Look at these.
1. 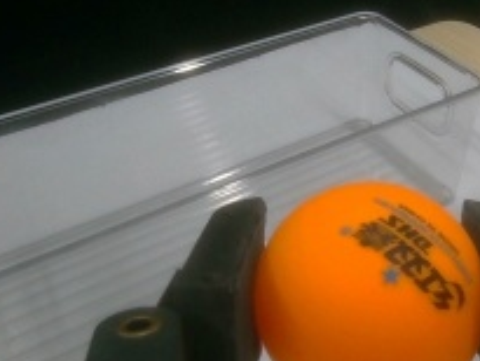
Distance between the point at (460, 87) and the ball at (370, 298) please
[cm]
About 21.1 centimeters, straight-line.

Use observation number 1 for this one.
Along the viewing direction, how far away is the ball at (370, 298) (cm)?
6.2 centimeters from the camera.

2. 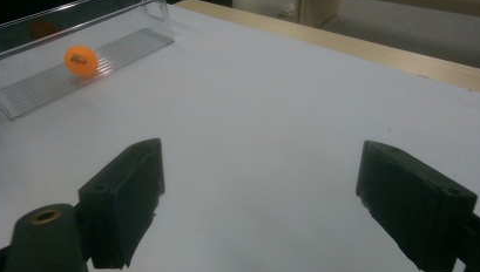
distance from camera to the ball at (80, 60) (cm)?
The camera is 32.9 centimeters from the ball at (80, 60).

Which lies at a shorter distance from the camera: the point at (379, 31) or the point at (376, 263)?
Closer: the point at (376, 263)

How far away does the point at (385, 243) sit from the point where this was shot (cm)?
Roughly 17.7 centimeters from the viewpoint.

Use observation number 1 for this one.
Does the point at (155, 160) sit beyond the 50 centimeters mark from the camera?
Nope

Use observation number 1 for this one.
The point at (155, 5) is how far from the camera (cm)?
That's 99.5 centimeters.

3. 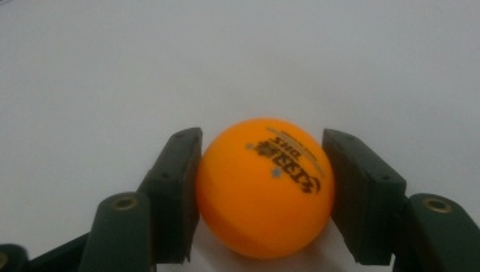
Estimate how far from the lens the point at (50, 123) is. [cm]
Close to 13.4 centimeters.

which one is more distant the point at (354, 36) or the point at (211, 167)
The point at (354, 36) is the farther one.

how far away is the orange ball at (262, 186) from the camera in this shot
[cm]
About 6.9 centimeters from the camera.

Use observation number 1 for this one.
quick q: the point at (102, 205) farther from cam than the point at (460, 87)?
Yep

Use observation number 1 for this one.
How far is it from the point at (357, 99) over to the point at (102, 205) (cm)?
16.7 centimeters or so.

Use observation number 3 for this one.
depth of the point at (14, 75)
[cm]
The point at (14, 75) sits about 15.0 centimeters away.

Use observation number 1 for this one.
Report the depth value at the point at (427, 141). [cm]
It's 22.9 centimeters away.

